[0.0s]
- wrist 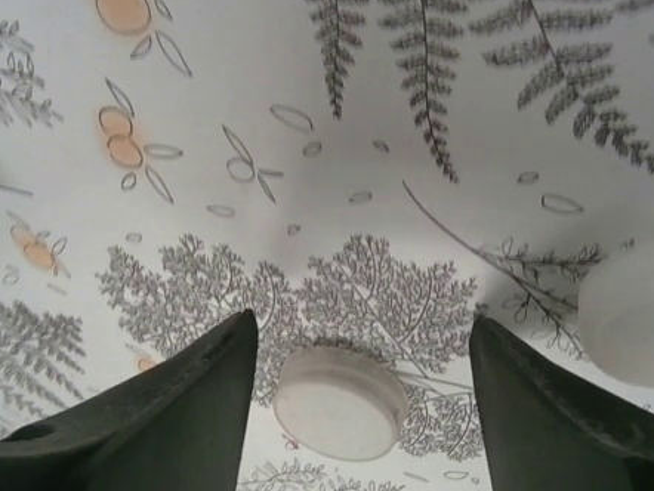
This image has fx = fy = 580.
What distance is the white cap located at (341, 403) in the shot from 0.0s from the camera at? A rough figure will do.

Approximately 17 cm

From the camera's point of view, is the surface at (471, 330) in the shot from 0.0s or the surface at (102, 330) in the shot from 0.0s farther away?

The surface at (102, 330) in the shot from 0.0s

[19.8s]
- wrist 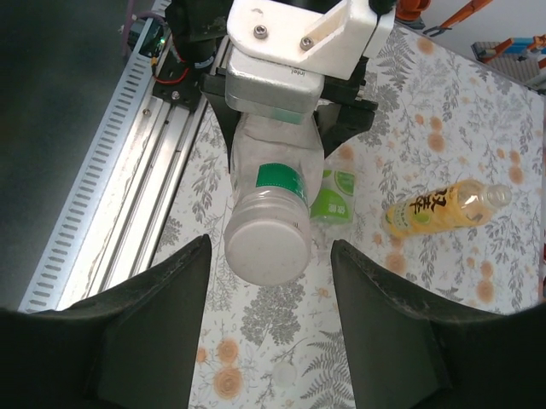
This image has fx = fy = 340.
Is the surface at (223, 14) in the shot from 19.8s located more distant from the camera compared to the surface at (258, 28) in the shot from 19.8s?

Yes

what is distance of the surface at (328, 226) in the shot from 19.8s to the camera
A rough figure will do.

Approximately 55 cm

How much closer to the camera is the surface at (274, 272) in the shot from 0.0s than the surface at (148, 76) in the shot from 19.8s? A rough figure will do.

36 cm

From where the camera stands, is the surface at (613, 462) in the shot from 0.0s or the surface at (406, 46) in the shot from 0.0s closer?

The surface at (613, 462) in the shot from 0.0s

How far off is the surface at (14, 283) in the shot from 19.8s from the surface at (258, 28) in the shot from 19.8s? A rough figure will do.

Approximately 46 cm

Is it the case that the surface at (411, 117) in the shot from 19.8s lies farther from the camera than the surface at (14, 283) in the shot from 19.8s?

Yes

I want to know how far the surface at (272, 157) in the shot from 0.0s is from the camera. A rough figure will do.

Approximately 13 cm

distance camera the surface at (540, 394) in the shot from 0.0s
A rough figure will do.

Approximately 9 cm

